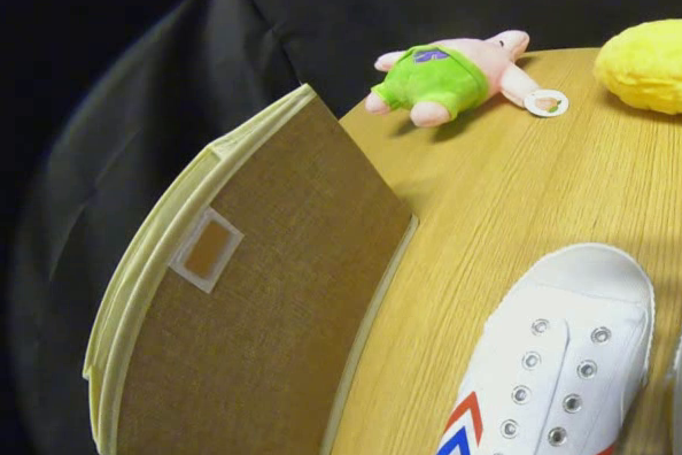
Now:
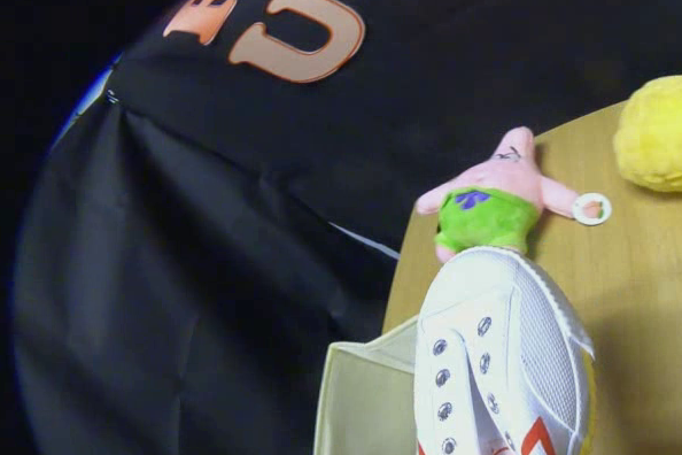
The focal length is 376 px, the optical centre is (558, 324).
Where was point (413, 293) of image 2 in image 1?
hidden
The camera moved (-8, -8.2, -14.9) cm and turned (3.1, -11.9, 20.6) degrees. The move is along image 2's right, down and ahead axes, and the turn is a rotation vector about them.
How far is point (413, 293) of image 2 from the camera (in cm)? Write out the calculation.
Same point in image 1: hidden, so can't triangulate
Depth ≈ 69.0 cm
